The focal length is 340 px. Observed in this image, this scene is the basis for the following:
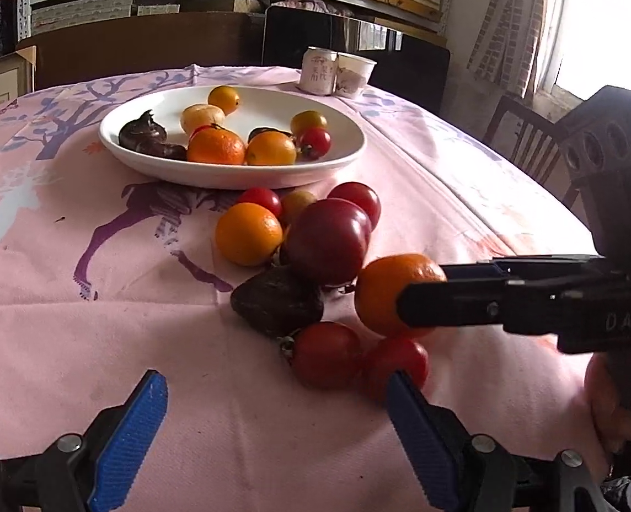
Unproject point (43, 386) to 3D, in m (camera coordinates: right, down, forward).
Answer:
(-0.119, 0.056, 0.105)

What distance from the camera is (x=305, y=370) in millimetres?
131

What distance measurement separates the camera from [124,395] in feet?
0.380

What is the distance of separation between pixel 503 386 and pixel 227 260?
17.3 centimetres

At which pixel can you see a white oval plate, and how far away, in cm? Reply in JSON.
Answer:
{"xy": [170, 168], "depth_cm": 20.9}

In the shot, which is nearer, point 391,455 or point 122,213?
point 391,455

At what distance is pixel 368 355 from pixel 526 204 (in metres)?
0.373

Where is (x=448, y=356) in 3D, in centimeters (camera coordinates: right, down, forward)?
(7.2, 5.2, 16.6)

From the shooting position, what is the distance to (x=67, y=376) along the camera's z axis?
11.4 centimetres

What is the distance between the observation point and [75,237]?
183 mm

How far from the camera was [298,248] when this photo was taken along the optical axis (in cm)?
15.1

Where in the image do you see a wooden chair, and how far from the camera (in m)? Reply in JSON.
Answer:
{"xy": [524, 135], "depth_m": 0.858}

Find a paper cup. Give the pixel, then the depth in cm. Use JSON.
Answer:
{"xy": [356, 74], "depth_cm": 57.3}

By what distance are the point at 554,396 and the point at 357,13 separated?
1703 millimetres

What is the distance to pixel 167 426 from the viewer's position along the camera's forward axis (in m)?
0.111

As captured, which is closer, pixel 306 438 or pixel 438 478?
pixel 438 478

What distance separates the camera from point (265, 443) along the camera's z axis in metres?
0.116

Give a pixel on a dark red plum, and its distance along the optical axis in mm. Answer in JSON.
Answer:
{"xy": [328, 242], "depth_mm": 145}

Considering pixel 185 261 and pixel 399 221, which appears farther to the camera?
pixel 399 221

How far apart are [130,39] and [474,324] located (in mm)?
1346

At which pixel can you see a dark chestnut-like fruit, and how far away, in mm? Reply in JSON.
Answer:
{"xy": [277, 303], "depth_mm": 148}

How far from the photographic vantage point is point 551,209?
1.285 ft

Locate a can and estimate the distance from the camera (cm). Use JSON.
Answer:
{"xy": [317, 70], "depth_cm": 55.6}
